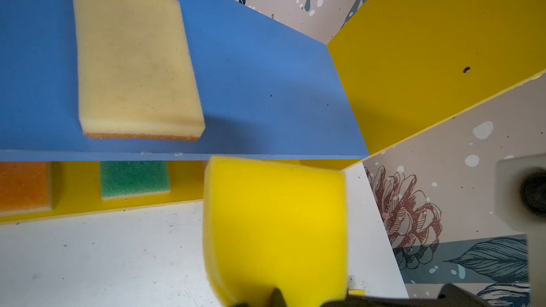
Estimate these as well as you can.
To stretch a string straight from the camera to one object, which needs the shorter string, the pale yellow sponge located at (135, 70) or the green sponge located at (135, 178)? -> the pale yellow sponge
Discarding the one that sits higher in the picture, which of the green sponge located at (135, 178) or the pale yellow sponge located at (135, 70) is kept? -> the green sponge
